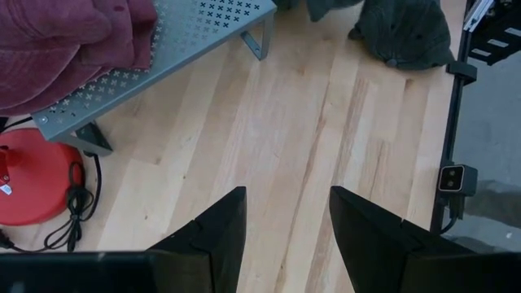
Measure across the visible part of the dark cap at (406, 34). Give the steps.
Real size ~ 17.3 cm
Opposite edges: (348, 34), (449, 34)
Apparent size = 449 - 348 = 101 px
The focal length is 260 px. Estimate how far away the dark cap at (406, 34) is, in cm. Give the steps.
Depth = focal length * real size / apparent size = 260 * 17.3 / 101 = 44.5 cm
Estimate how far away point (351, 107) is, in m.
0.478
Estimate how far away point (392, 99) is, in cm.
48.8
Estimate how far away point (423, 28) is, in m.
0.469
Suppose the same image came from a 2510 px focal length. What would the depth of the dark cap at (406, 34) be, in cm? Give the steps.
Depth = focal length * real size / apparent size = 2510 * 17.3 / 101 = 429.9 cm
